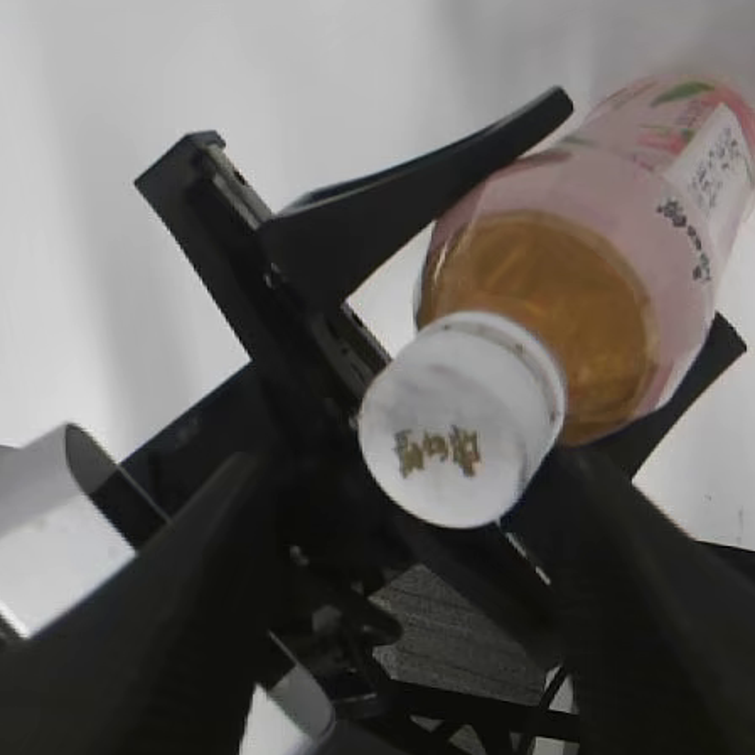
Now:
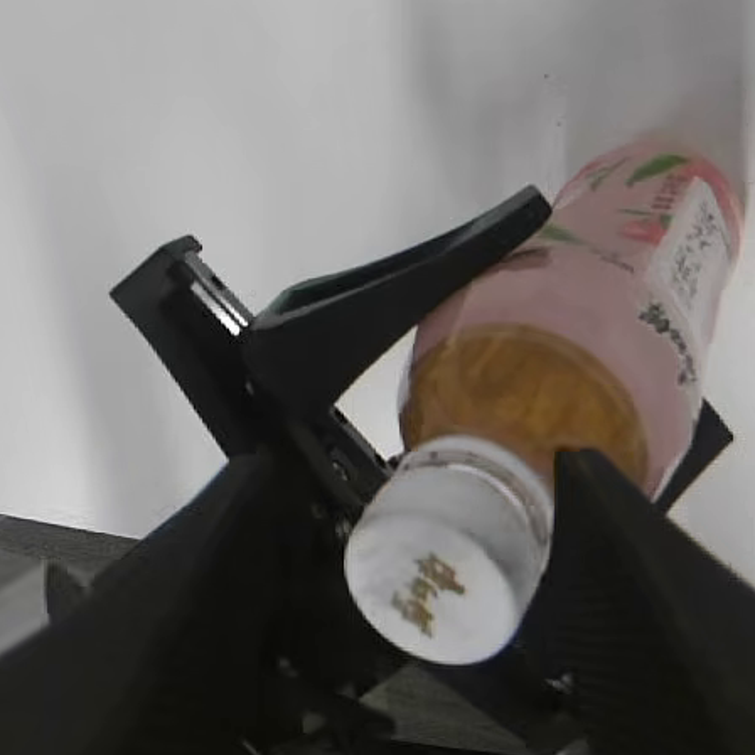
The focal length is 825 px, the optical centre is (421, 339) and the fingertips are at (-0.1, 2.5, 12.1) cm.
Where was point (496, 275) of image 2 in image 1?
[515, 172]
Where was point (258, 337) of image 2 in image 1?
[278, 227]
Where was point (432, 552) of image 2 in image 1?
[443, 406]
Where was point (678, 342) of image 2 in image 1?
[694, 239]
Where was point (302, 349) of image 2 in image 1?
[321, 240]
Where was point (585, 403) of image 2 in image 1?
[599, 289]
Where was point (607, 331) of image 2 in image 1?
[624, 222]
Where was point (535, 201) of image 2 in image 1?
[557, 95]
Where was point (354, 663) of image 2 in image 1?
[363, 556]
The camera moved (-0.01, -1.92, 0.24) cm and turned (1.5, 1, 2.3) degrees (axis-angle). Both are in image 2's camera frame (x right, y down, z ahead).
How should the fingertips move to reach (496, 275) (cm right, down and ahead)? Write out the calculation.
Same point in image 1: (515, 172)
Lens distortion: small
With the camera's turn undone = (515, 172) rotated by (-1.5, -1, -2.3) degrees = (494, 191)
Parallax in y = 191 - 275 = -84 px
Pixels from centre = 191 - 339 = -148 px
Depth = (focal length · move down - pixels from centre · move ahead) / parallax = (825 · (-1.92) - (-148) · 0.24) / (-84) = (-1584 - (-35.52)) / (-84) = -1548.48 / (-84) = 18.4 cm
Right of the camera = (x - centre x) · depth / focal length = (496 - 421) · 18.4 / 825 = 1.7 cm
Down from the camera = (y - centre y) · depth / focal length = (275 - 339) · 18.4 / 825 = -1.4 cm
From the fingertips = (right, down, depth) - fingertips = (1.7, -1.4, 18.4) - (-0.1, 2.5, 12.1) = (1.8, -3.9, 6.3) cm
If I closed now, would that point be between the fingertips? no
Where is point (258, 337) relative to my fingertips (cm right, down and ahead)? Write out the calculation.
Same point in image 1: (278, 227)
Lens distortion: small
With the camera's turn undone = (278, 227) rotated by (-1.5, -1, -2.3) degrees = (260, 255)
Parallax in y = 255 - 337 = -82 px
Pixels from centre = 255 - 339 = -84 px
Depth = (focal length · move down - pixels from centre · move ahead) / parallax = (825 · (-1.92) - (-84) · 0.24) / (-82) = (-1584 - (-20.16)) / (-82) = -1563.84 / (-82) = 19.1 cm
Right of the camera = (x - centre x) · depth / focal length = (258 - 421) · 19.1 / 825 = -3.8 cm
Down from the camera = (y - centre y) · depth / focal length = (337 - 339) · 19.1 / 825 = 0.0 cm
From the fingertips = (right, down, depth) - fingertips = (-3.8, 0.0, 19.1) - (-0.1, 2.5, 12.1) = (-3.7, -2.5, 7.0) cm
If I closed now, would that point be between the fingertips? no
